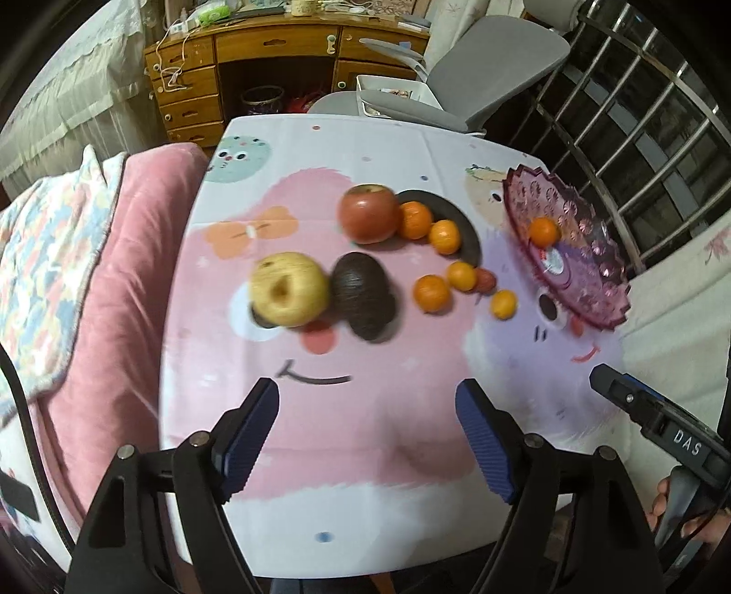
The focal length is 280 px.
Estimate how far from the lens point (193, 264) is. Estimated at 27.6 cm.
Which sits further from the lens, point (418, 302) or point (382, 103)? Point (382, 103) sits farther back.
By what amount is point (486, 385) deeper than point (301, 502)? Point (486, 385) sits 6.8 cm further back.
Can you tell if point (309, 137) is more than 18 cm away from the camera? yes
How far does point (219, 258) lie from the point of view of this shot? Close to 28.4 cm.
